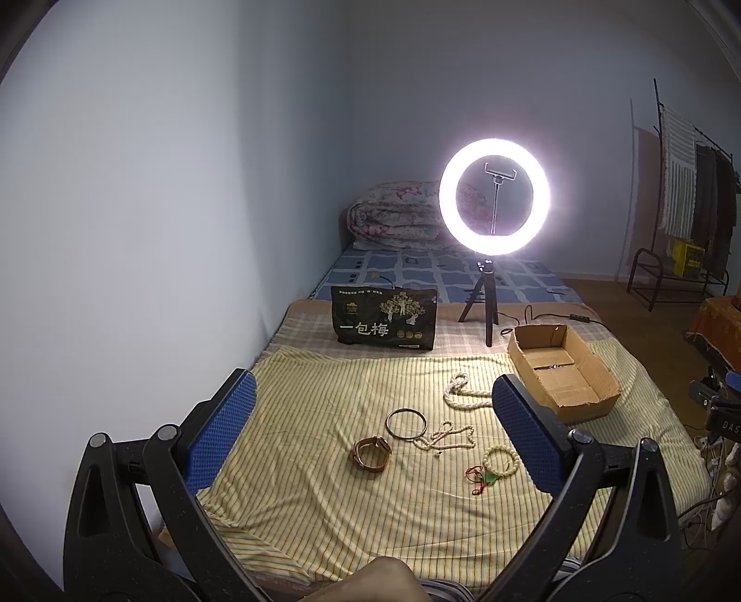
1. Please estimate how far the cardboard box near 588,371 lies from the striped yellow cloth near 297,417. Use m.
Straight line: 0.612 meters.
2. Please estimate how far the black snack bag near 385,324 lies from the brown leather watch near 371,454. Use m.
Straight line: 0.311 meters.
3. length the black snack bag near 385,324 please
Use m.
Around 0.242 meters, longest side.
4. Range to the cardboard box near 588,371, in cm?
Approximately 47.4 centimeters.
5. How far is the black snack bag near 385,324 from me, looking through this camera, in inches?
25.6 inches, roughly.
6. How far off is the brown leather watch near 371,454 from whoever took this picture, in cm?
It's about 40.1 centimeters away.
